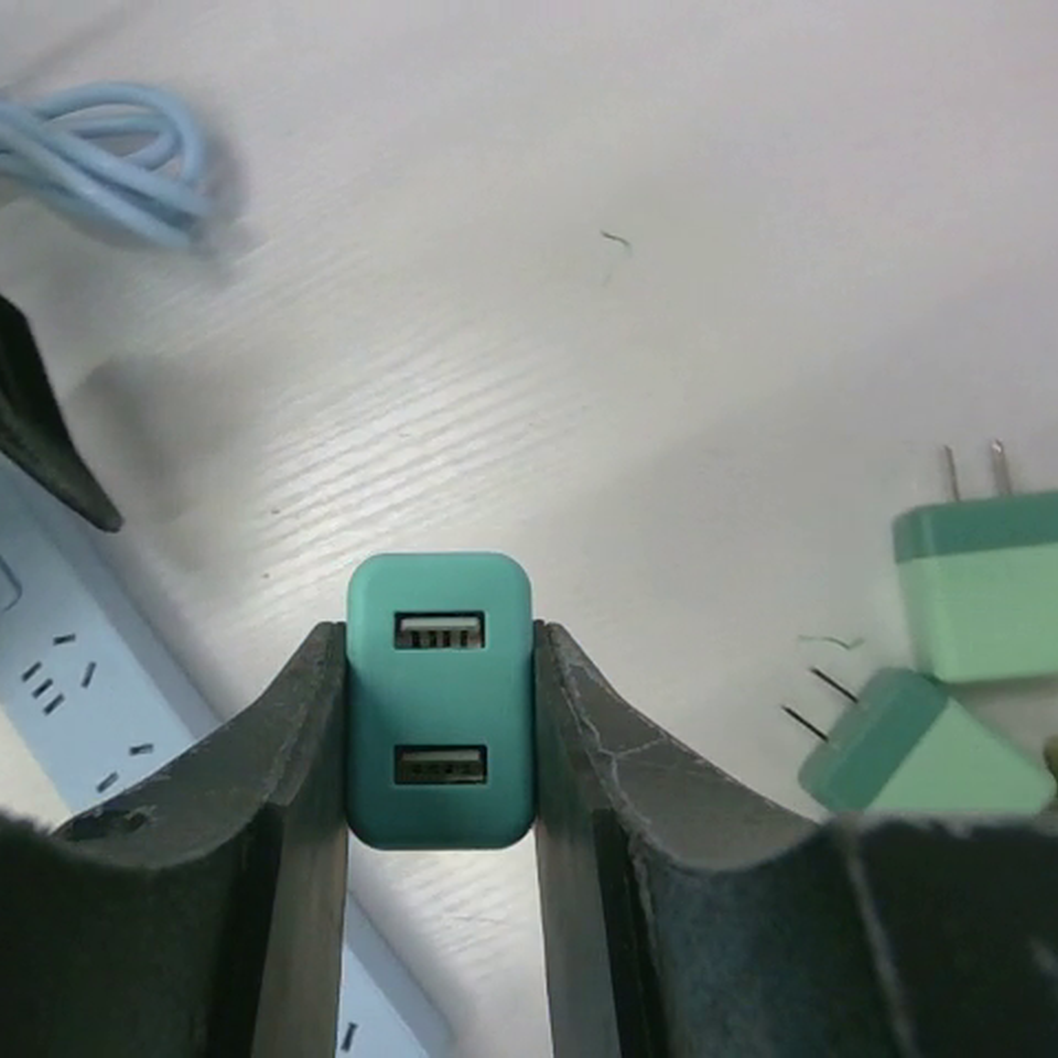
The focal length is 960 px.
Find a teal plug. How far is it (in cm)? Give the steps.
Location: (441, 627)
Edges: (440, 554), (440, 847)
Size in pixels = 847 - 554 = 293 px
True size ~ 3.9 cm
Depth = focal length * true size / size in pixels = 960 * 3.9 / 293 = 12.8 cm
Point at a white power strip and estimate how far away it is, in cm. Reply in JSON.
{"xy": [78, 671], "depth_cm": 28.2}
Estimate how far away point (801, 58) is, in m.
0.291
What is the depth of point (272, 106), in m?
0.327
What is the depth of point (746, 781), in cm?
26.5
